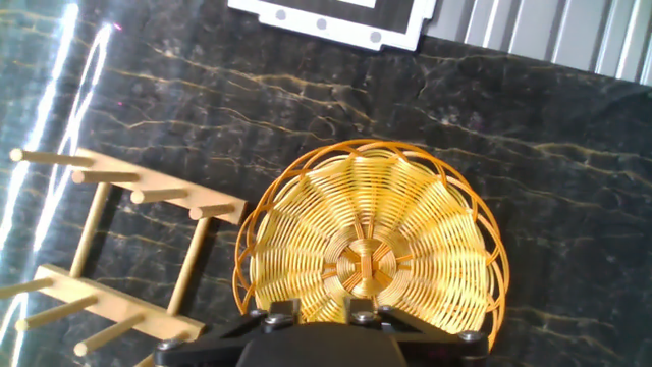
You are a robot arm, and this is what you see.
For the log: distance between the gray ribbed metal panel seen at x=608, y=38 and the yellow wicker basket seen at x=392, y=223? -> 25.1 centimetres.
